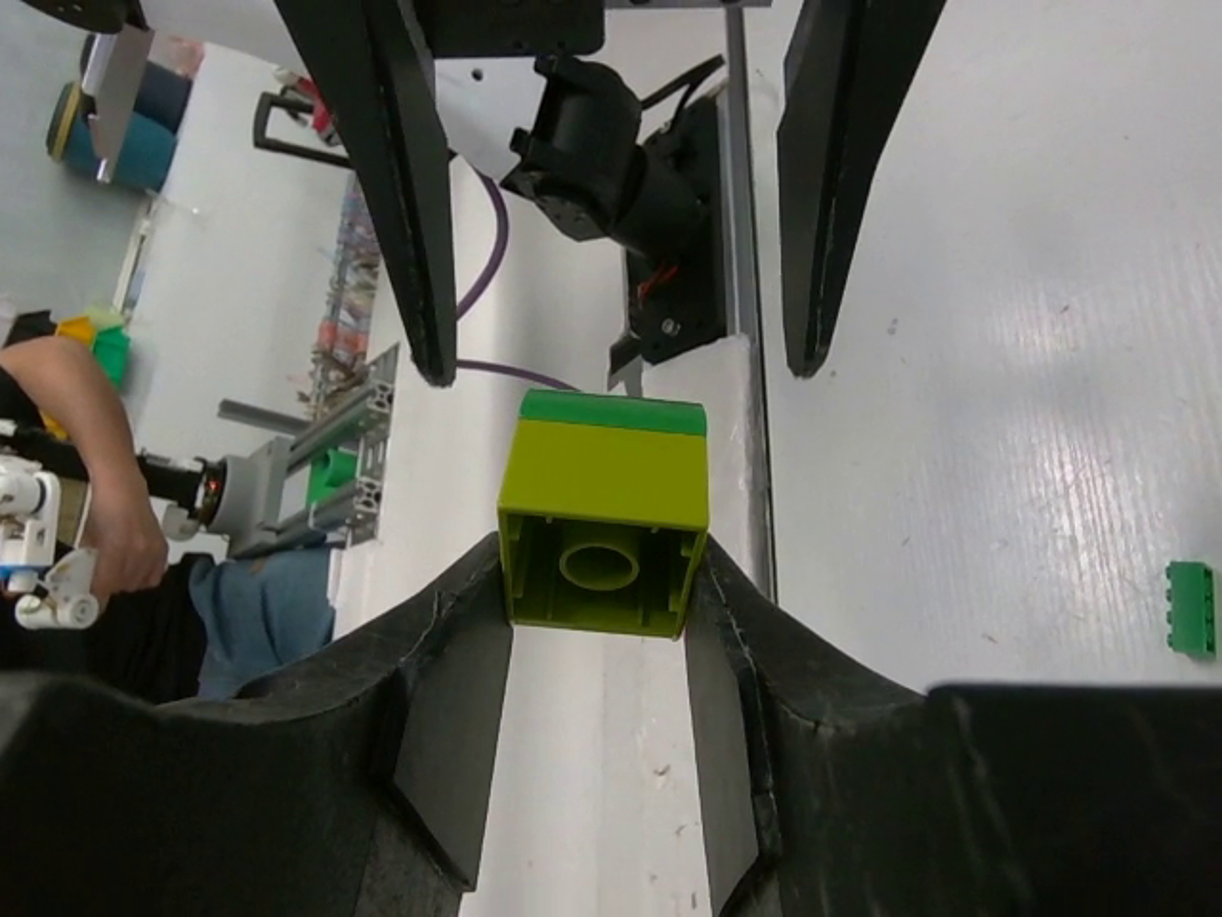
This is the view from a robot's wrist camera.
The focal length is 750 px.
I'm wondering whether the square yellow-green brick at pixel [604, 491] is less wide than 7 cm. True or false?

True.

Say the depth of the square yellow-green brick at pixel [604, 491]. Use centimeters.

Its depth is about 11.5 cm.

